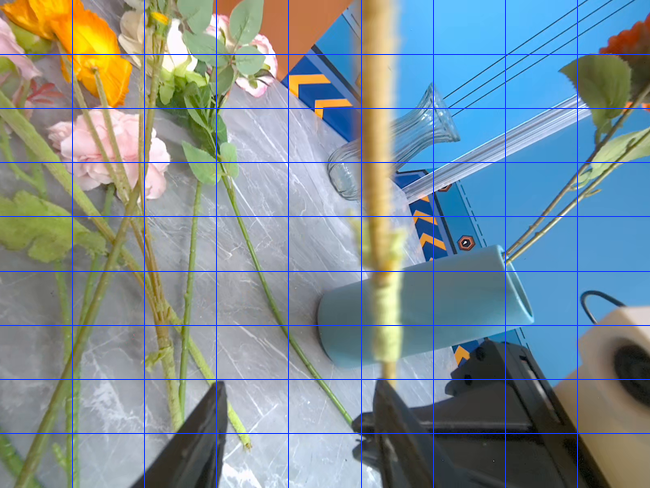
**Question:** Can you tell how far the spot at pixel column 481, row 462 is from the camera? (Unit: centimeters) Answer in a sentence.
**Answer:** The spot at pixel column 481, row 462 sits 12.5 cm from the camera.

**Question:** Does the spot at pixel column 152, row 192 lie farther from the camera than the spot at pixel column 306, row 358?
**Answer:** No

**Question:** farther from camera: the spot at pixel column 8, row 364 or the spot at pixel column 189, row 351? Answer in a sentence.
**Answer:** Checking the spot at pixel column 8, row 364 against the spot at pixel column 189, row 351, the farther from the camera turns out to be the spot at pixel column 189, row 351.

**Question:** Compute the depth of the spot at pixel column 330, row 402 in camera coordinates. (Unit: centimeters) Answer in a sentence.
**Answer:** From where the picture was taken, the spot at pixel column 330, row 402 is about 33.5 cm away.

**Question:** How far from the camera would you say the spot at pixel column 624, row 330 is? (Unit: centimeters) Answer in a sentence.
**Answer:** The depth of the spot at pixel column 624, row 330 is 10.4 cm.

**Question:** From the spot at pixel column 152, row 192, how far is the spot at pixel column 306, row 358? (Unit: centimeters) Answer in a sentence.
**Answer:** The spot at pixel column 152, row 192 and the spot at pixel column 306, row 358 are 23.2 cm apart.

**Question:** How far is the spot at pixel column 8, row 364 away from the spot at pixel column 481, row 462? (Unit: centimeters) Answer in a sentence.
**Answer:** distance from the spot at pixel column 8, row 364 to the spot at pixel column 481, row 462 is roughly 24.8 cm

